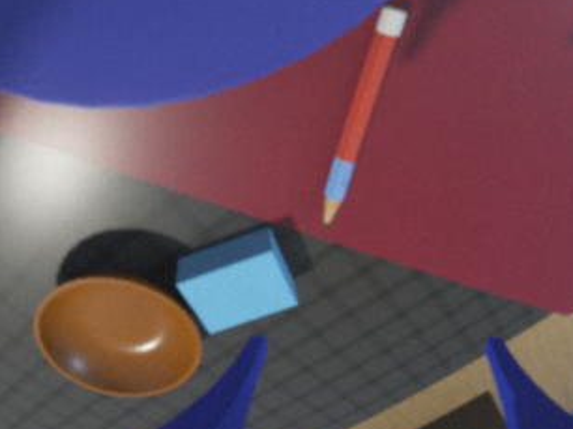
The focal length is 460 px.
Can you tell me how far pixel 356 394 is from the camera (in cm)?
32.8

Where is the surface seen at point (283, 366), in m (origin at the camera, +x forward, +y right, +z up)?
(0.296, -0.004, -0.101)

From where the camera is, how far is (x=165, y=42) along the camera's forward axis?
16.2 centimetres

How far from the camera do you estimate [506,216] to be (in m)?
0.25

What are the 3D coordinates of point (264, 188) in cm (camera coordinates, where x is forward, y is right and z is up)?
(21.9, -1.0, 1.2)

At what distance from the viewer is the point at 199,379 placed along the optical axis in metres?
0.29

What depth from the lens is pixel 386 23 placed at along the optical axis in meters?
0.17

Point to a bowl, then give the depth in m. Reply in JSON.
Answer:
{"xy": [117, 336], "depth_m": 0.257}

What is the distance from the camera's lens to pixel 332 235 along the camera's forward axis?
0.24m

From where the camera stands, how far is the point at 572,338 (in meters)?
1.59

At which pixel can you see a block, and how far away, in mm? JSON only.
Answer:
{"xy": [236, 281], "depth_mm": 223}

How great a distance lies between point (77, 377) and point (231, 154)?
16.3cm

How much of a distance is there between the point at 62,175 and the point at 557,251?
0.983ft

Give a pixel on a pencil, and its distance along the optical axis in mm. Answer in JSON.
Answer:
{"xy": [362, 107], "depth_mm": 191}

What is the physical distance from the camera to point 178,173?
209mm
